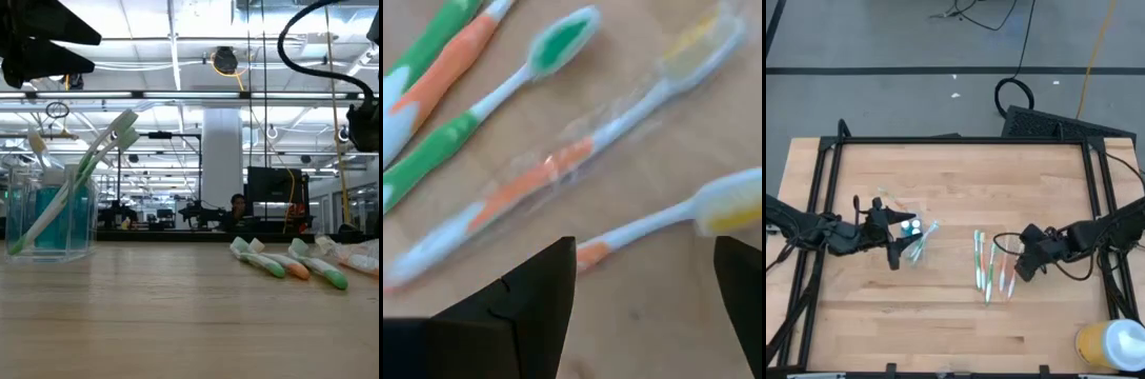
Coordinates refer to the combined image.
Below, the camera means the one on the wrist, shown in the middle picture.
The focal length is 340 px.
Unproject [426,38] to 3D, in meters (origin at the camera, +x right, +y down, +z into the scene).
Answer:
(-0.063, -0.066, 0.156)

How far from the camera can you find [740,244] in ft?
0.302

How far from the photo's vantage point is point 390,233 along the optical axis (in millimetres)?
168

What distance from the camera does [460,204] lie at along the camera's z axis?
154mm

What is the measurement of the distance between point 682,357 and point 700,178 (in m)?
0.064

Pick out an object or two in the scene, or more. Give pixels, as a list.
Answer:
- clear wrapper (589, 153)

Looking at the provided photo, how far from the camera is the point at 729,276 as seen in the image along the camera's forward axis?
9.1cm

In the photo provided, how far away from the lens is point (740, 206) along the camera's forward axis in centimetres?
10.0

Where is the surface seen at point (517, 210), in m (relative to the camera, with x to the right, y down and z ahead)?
(-0.022, 0.008, 0.143)

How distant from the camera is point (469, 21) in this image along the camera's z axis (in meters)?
0.155

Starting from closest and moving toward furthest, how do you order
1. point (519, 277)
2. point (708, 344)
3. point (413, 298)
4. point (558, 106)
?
1. point (519, 277)
2. point (708, 344)
3. point (558, 106)
4. point (413, 298)

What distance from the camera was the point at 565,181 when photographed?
0.137 meters

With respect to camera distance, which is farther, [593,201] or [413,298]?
[413,298]

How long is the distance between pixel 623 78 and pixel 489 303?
9.8cm

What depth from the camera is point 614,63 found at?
0.432 feet

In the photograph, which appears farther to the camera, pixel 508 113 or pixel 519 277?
pixel 508 113

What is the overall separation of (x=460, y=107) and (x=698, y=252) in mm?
116

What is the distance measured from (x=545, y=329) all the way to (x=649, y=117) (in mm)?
84
